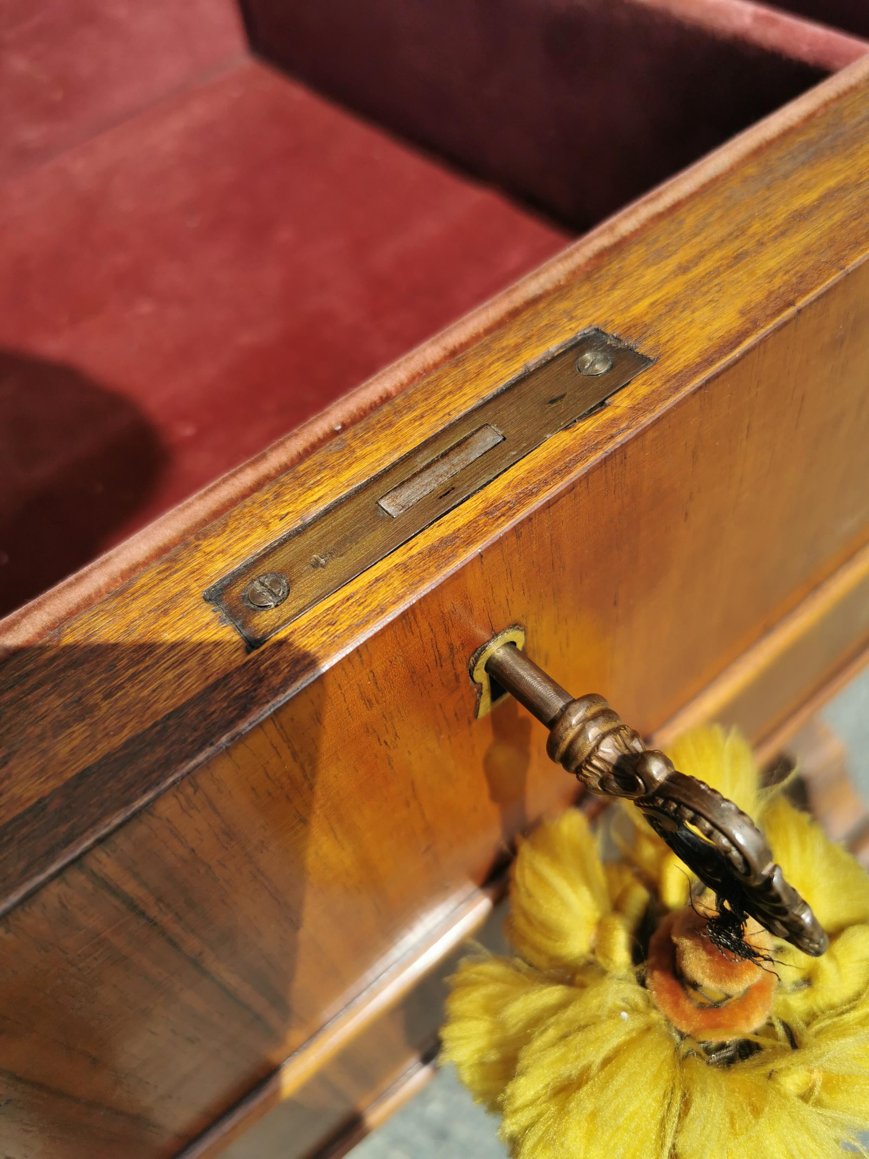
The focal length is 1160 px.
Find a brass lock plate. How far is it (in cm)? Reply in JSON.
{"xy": [423, 484], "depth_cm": 15.4}
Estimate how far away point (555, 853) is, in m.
0.20
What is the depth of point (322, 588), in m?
0.15
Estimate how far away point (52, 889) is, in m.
0.13
